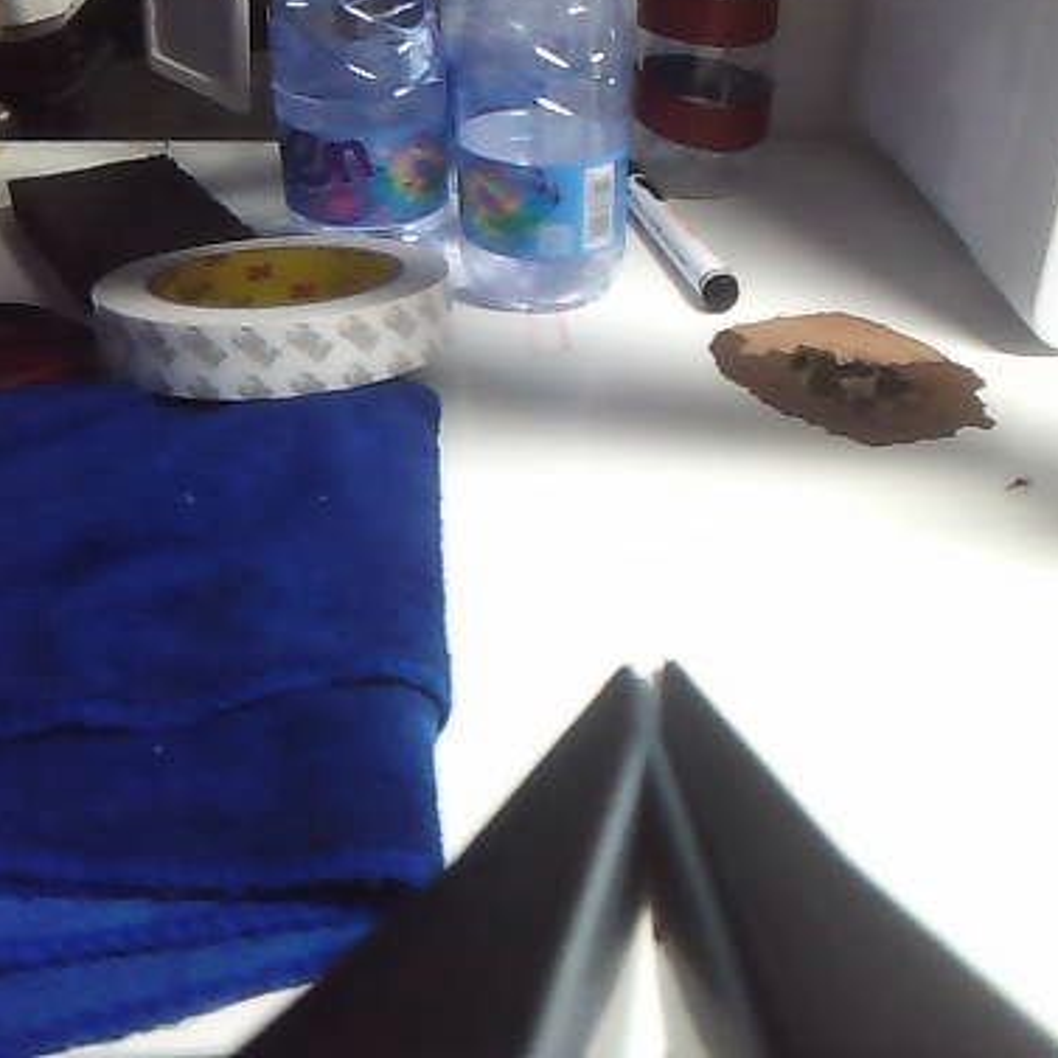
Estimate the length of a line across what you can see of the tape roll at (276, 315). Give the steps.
Actual span ≈ 10.6 cm
Edges: (100, 336), (446, 301)
Apparent span = √((446 − 100)² + (336 − 301)²) = 348 px
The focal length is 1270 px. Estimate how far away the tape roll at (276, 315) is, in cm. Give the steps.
Distance = focal length × actual span ÷ apparent span = 1270 × 10.6 ÷ 348 = 38.7 cm
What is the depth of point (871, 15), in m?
0.624
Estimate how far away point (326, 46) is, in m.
0.460
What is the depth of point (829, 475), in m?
0.401
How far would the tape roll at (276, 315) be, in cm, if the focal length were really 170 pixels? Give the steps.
Distance = focal length × actual span ÷ apparent span = 170 × 10.6 ÷ 348 = 5.2 cm
